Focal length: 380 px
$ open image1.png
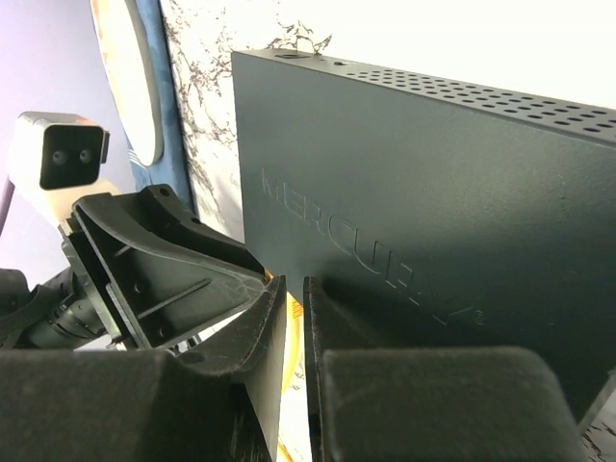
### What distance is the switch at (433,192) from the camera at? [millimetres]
about 89 mm

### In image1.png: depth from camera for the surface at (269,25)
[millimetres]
about 171 mm

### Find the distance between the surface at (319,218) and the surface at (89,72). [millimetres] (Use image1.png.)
about 570 mm

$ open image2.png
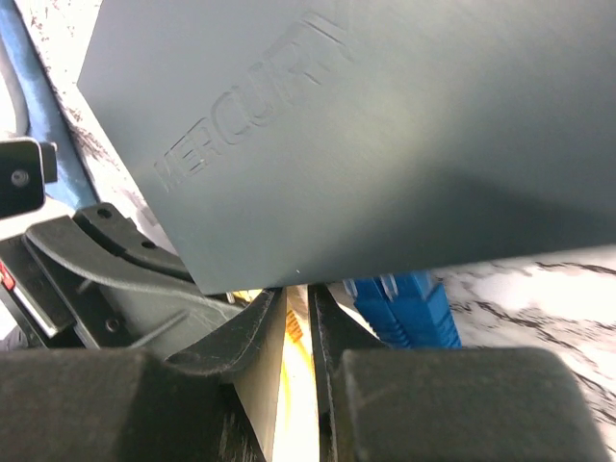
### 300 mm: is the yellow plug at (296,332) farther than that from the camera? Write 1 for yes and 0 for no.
0

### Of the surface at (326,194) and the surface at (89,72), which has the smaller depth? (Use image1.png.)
the surface at (326,194)

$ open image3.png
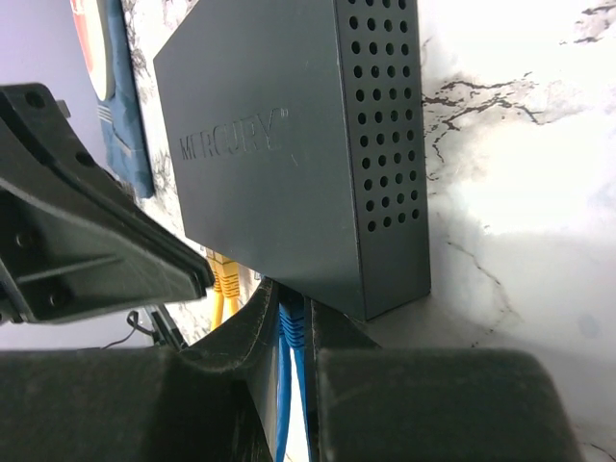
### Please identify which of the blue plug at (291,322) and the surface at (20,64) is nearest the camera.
the blue plug at (291,322)

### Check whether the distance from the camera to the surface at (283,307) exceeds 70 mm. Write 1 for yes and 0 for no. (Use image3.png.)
1

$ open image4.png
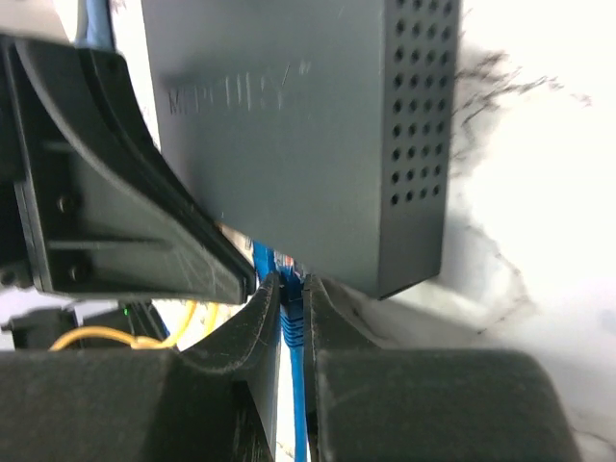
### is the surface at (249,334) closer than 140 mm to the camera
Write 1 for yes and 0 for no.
1

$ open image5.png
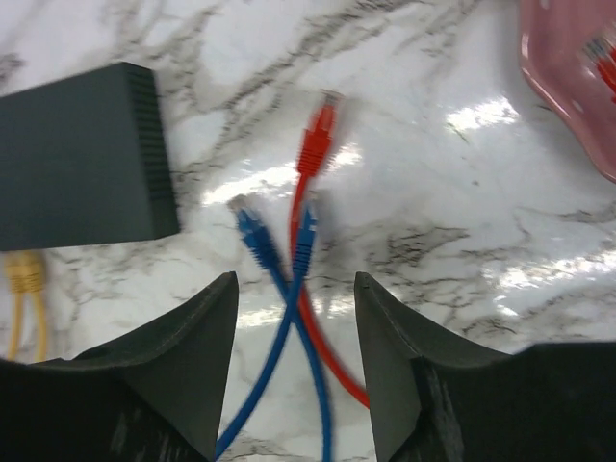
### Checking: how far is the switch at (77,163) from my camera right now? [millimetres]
about 223 mm

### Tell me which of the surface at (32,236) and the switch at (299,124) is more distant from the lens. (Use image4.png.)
the surface at (32,236)

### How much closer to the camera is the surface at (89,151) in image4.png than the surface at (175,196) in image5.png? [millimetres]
98 mm

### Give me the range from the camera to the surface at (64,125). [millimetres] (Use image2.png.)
about 245 mm

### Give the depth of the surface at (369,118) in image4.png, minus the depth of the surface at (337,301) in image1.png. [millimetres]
-62 mm

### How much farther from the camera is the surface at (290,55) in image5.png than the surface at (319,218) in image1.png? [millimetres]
63 mm

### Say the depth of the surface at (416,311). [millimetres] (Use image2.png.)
about 103 mm

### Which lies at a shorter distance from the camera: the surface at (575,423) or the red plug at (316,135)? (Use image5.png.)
the surface at (575,423)

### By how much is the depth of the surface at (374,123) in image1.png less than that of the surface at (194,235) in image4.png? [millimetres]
51 mm

